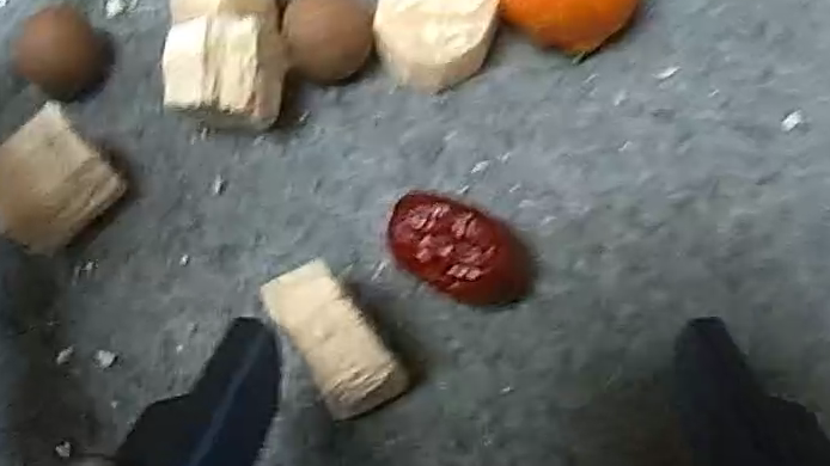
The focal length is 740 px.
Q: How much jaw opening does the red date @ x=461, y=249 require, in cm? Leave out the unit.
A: 1.8
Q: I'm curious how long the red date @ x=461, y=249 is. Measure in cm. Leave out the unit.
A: 3.1
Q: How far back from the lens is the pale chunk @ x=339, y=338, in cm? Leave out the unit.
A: 12.0
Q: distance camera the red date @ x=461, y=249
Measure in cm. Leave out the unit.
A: 13.5
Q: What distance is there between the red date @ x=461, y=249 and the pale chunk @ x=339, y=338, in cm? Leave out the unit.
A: 2.9
